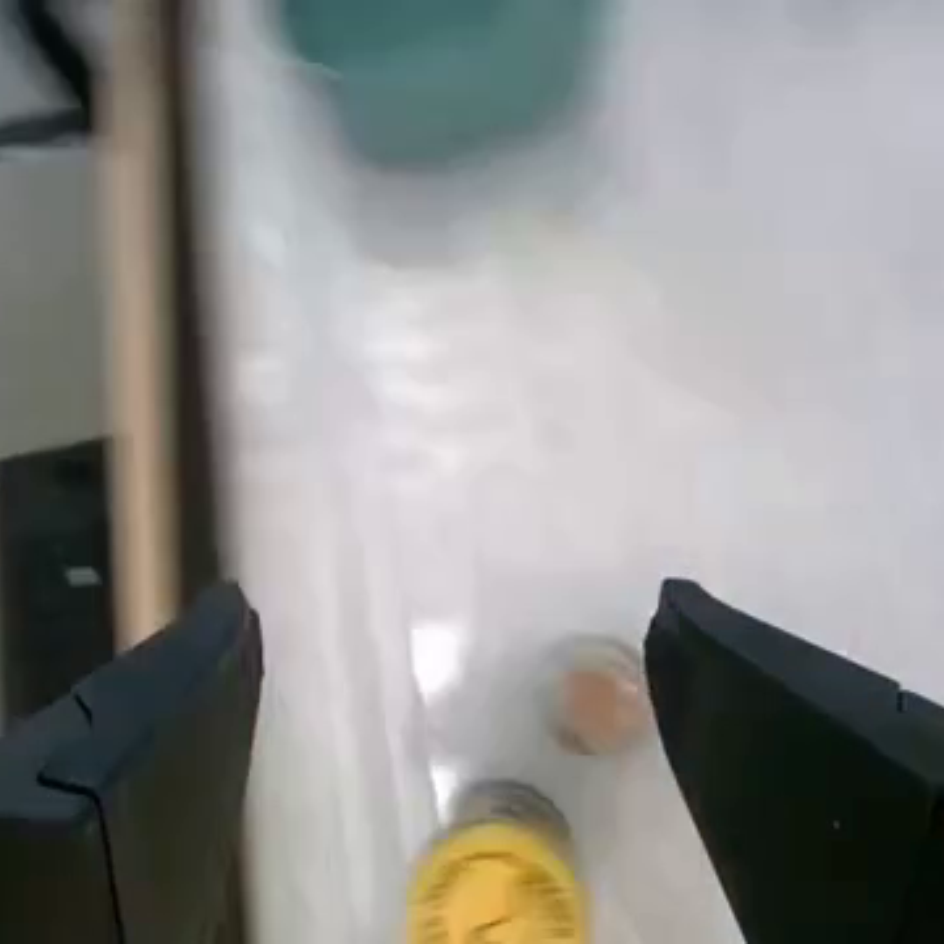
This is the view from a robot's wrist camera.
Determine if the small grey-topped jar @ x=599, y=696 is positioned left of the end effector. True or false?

false

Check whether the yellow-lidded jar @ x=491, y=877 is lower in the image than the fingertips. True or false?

true

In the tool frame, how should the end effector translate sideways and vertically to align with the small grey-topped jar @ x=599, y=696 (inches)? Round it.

2 right, 4 down

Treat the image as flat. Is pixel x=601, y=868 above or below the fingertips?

below

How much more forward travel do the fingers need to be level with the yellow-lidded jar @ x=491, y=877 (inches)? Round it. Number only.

3

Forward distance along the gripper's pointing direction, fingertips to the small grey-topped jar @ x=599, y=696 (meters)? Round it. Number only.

0.14

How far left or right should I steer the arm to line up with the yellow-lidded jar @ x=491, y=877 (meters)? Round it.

0.02 right

